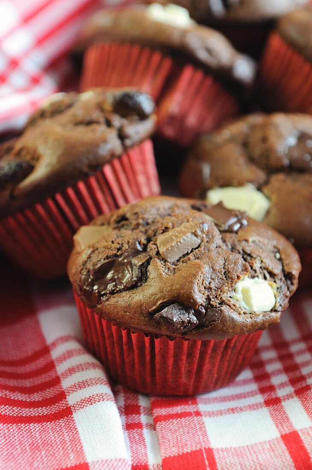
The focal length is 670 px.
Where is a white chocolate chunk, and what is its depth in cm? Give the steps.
Position in the image: (241, 200)
Edge pixels: (207, 191), (269, 206)
Span in pixels = sqrt((269 - 207)^2 + (206 - 191)^2) = 64 px
Physical span ≈ 2.4 cm
Distance = focal length * physical span / span in pixels = 670 * 2.4 / 64 = 25.1 cm
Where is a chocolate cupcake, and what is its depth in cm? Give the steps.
Position in the image: (178, 292)
Edge pixels: (77, 304), (297, 277)
Span in pixels = sqrt((297 - 77)^2 + (304 - 277)^2) = 222 px
Physical span ≈ 7.1 cm
Distance = focal length * physical span / span in pixels = 670 * 7.1 / 222 = 21.4 cm
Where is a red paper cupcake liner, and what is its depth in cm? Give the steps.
Position in the image: (164, 357)
Edge pixels: (85, 342), (242, 369)
Span in pixels = sqrt((242 - 85)^2 + (369 - 342)^2) = 159 px
Physical span ≈ 5.3 cm
Distance = focal length * physical span / span in pixels = 670 * 5.3 / 159 = 22.3 cm
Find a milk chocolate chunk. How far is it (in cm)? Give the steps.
Position in the image: (181, 240)
Edge pixels: (160, 253), (207, 224)
Span in pixels = sqrt((207 - 160)^2 + (253 - 224)^2) = 55 px
Physical span ≈ 1.8 cm
Distance = focal length * physical span / span in pixels = 670 * 1.8 / 55 = 21.9 cm
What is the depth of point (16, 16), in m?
0.319
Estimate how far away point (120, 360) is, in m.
0.227
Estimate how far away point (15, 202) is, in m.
0.246
